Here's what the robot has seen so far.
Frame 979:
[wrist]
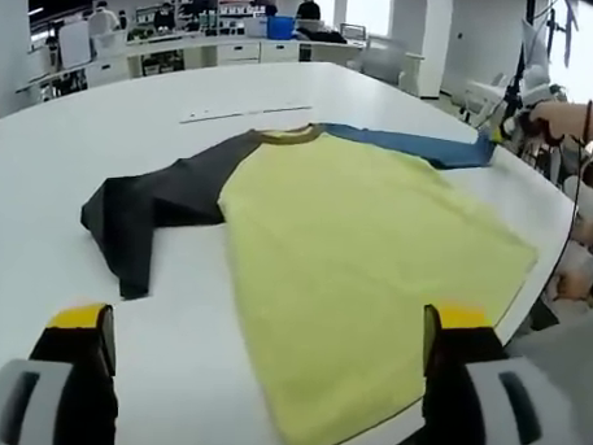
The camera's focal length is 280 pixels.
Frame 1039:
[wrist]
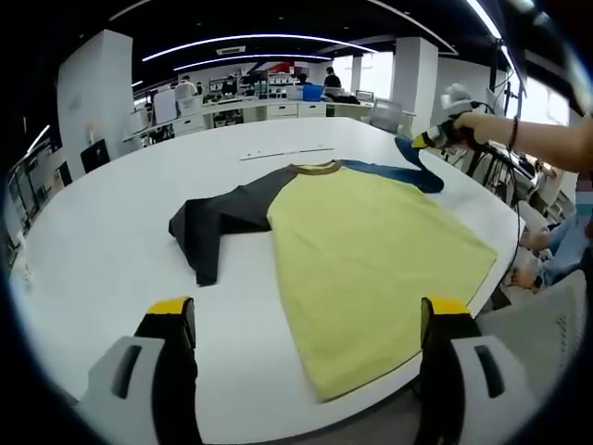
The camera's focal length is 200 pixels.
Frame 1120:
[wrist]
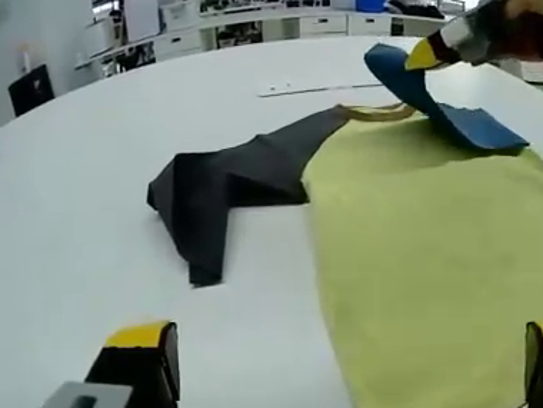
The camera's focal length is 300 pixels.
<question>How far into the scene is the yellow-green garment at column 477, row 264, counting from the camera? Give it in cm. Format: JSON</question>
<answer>{"result_cm": 19.4}</answer>
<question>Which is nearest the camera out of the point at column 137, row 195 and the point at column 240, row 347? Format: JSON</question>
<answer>{"result": "point at column 240, row 347"}</answer>
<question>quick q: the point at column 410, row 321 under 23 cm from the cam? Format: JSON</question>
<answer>{"result": true}</answer>
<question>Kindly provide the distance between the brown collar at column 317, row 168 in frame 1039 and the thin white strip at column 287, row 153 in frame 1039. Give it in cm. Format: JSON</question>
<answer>{"result_cm": 14.7}</answer>
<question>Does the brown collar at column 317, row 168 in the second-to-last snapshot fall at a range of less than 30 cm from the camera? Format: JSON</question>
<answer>{"result": false}</answer>
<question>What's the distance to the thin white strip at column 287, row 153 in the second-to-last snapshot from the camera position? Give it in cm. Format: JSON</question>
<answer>{"result_cm": 54.2}</answer>
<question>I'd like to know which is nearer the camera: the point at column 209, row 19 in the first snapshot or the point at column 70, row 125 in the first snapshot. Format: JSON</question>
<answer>{"result": "point at column 70, row 125 in the first snapshot"}</answer>
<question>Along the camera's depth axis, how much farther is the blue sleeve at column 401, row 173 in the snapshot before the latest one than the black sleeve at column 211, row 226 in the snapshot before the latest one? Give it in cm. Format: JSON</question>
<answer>{"result_cm": 18.9}</answer>
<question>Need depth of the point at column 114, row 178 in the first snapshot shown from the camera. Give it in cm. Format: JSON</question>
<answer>{"result_cm": 26.3}</answer>
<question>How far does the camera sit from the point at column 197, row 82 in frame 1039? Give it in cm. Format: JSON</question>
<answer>{"result_cm": 414.3}</answer>
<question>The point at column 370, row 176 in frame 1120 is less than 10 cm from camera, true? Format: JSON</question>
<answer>{"result": false}</answer>
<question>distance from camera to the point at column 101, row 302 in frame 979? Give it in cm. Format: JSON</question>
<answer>{"result_cm": 19.2}</answer>
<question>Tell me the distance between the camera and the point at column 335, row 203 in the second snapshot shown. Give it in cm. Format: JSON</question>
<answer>{"result_cm": 33.8}</answer>
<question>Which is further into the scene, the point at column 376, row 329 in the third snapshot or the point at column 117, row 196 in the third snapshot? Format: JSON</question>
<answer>{"result": "point at column 117, row 196 in the third snapshot"}</answer>
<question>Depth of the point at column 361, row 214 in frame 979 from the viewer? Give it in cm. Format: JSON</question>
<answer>{"result_cm": 30.5}</answer>
